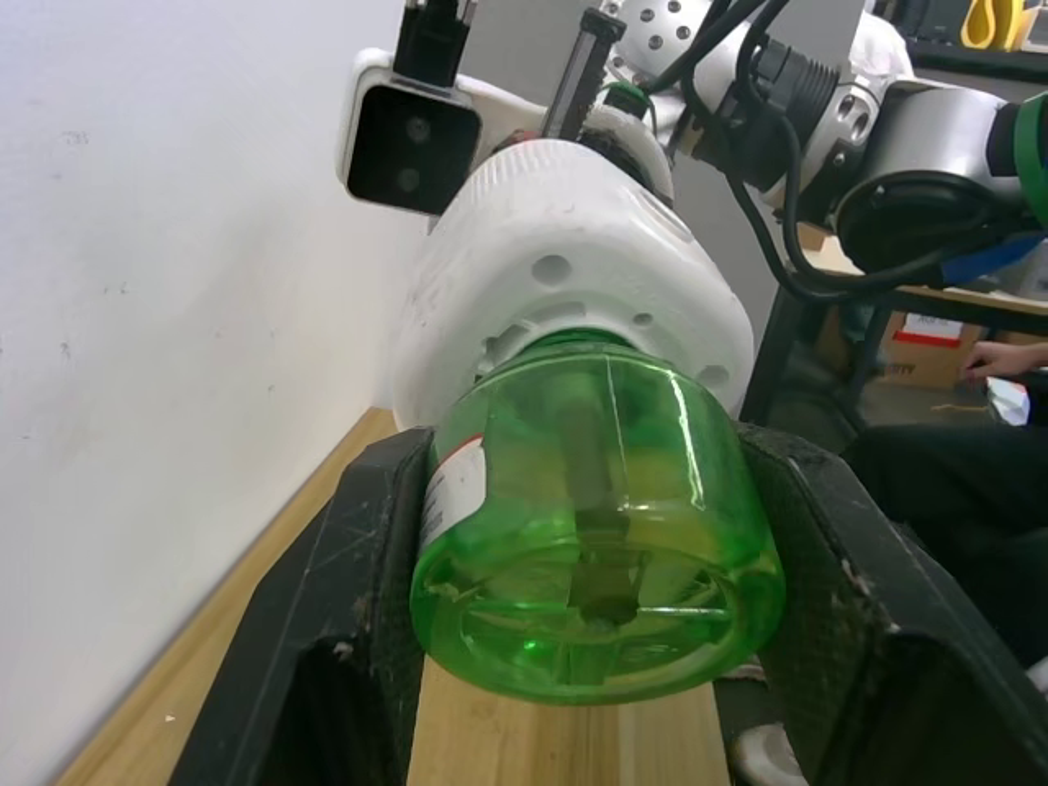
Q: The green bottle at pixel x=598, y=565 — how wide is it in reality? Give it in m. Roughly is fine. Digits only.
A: 0.04
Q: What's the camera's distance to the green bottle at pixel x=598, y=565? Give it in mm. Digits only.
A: 67
